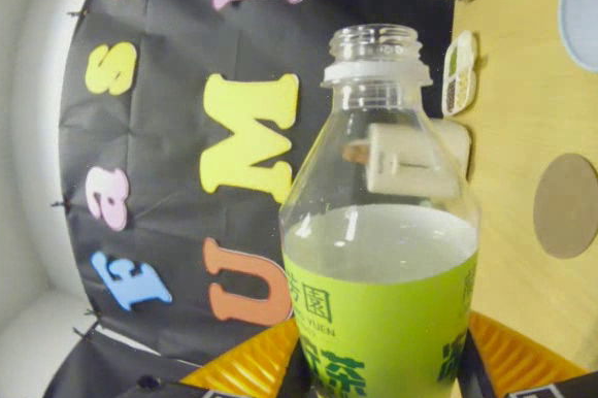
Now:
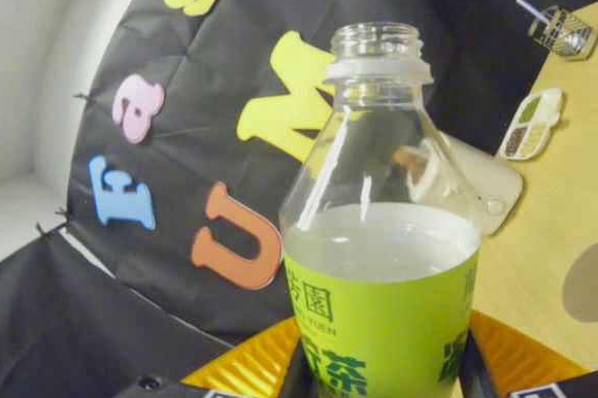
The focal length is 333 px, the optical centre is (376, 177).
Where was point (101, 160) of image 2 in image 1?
[100, 255]
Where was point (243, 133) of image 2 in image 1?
[209, 186]
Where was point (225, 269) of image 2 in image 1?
[248, 315]
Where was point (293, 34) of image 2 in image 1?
[215, 77]
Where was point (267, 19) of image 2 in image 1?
[187, 71]
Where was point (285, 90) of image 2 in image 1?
[228, 131]
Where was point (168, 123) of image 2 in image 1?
[141, 201]
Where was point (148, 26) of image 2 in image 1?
[86, 117]
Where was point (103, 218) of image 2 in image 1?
[125, 305]
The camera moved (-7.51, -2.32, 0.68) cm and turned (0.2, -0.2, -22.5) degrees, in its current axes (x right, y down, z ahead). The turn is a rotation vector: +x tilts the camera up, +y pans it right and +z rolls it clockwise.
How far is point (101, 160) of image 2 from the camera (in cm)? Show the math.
Same point in image 1: (100, 255)
Lens distortion: too large to triangulate
Estimated depth ≈ 86.5 cm
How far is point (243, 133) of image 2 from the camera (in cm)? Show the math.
Same point in image 1: (209, 186)
Lens distortion: too large to triangulate
Estimated depth ≈ 82.1 cm
